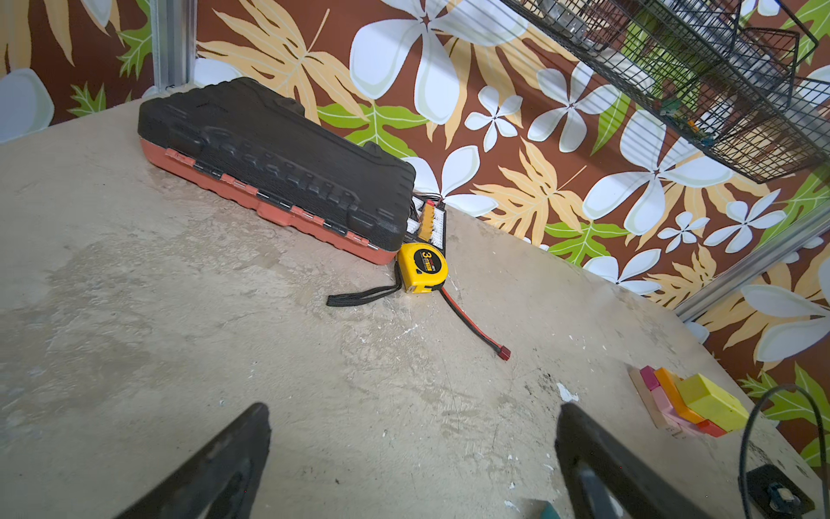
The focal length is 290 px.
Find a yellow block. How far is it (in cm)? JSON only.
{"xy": [707, 398], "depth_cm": 33.3}
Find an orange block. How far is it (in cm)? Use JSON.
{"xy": [667, 379], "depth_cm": 37.9}
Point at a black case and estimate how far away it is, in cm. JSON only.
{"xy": [246, 134], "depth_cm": 29.5}
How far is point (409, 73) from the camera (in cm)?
47.2
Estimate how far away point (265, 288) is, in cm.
25.2
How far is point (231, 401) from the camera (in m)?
0.184
